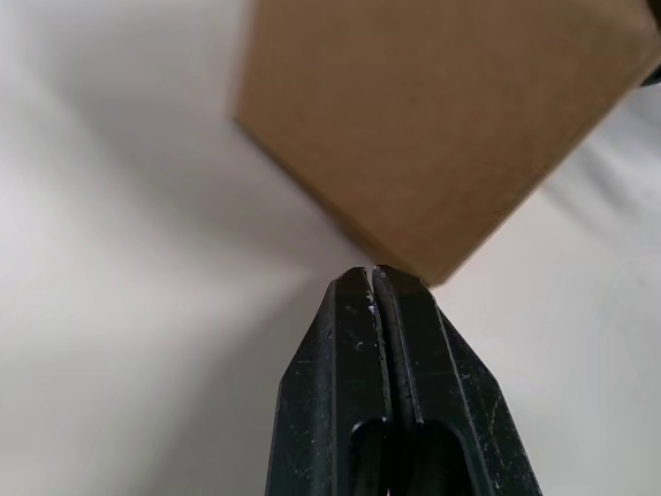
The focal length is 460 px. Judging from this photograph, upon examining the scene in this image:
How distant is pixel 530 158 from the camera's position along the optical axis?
6.8cm

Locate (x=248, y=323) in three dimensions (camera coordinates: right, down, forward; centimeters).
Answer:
(-1.6, 1.5, 9.1)

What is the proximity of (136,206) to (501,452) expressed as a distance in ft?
0.268

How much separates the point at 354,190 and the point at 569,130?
4.2 cm

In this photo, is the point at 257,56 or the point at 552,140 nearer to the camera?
the point at 552,140

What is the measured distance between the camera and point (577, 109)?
61 mm

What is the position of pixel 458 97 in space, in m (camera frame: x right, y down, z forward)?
(0.019, -0.023, 0.068)

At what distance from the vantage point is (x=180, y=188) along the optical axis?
99 millimetres

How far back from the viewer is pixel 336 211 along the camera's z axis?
0.336 feet

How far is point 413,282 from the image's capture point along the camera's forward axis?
0.246 ft

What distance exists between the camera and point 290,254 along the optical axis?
98 millimetres

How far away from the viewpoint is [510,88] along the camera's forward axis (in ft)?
0.210

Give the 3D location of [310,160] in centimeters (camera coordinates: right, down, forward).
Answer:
(-0.4, -1.9, 9.8)

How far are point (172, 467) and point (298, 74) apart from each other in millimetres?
71

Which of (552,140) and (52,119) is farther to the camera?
(52,119)

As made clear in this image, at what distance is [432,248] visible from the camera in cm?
8.9

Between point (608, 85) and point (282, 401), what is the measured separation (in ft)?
0.194

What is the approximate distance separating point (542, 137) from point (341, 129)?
1.39 inches

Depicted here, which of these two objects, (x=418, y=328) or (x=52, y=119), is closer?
(x=418, y=328)

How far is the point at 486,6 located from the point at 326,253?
0.057 metres

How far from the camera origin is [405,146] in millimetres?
78
